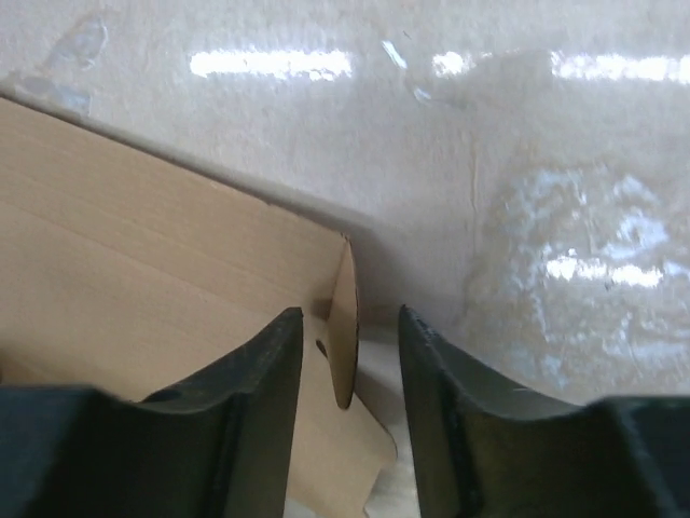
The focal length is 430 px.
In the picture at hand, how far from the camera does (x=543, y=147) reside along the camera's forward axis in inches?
4.79

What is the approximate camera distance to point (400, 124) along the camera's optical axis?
0.131 meters

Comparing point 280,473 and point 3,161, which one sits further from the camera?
point 3,161

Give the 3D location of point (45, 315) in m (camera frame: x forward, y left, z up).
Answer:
(0.210, 0.155, -0.025)

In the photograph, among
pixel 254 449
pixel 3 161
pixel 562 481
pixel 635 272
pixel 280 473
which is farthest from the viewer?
pixel 3 161

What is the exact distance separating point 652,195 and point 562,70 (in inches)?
1.71

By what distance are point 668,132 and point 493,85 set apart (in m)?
0.048

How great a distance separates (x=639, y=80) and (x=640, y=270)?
0.175ft

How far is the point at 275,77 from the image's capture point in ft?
0.449

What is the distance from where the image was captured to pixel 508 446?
1.93 inches

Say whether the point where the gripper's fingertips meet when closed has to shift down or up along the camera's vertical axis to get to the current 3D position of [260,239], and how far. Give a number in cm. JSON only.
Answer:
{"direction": "up", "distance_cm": 2.8}

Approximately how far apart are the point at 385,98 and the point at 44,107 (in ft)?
0.455

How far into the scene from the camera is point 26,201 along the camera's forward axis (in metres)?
0.188

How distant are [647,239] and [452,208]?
0.185 feet

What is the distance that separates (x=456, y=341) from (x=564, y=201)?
0.059m

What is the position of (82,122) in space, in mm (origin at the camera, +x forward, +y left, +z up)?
(164, 106, 56)

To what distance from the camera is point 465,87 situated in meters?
0.122

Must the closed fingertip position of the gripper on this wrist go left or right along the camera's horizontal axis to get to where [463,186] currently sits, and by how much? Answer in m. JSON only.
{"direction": "right", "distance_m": 0.035}

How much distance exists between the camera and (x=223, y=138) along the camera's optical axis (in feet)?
0.491

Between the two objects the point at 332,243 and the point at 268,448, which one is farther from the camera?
the point at 332,243

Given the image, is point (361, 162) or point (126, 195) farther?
point (126, 195)

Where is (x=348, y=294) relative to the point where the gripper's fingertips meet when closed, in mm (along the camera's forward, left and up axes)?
(-3, 0, 8)

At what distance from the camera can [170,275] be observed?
0.178 meters

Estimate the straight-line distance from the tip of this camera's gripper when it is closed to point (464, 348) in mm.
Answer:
42

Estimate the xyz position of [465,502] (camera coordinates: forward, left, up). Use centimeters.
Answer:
(6.7, -1.8, -3.8)

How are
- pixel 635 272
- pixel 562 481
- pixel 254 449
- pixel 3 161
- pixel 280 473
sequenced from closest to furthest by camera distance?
1. pixel 562 481
2. pixel 254 449
3. pixel 280 473
4. pixel 635 272
5. pixel 3 161

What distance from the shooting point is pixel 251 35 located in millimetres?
134
